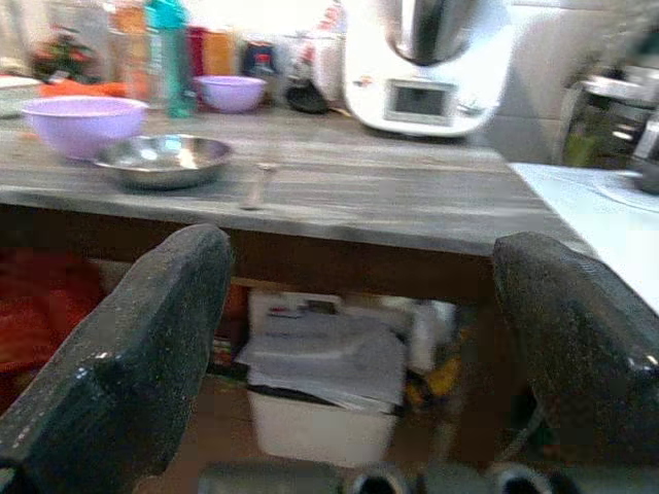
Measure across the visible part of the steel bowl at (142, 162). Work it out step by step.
Real size ≈ 14.0 cm
Edge pixels: (94, 162), (227, 162)
Size in pixels = 227 − 94 = 133 px
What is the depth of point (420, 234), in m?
0.388
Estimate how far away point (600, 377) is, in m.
0.064
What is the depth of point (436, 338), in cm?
90.9
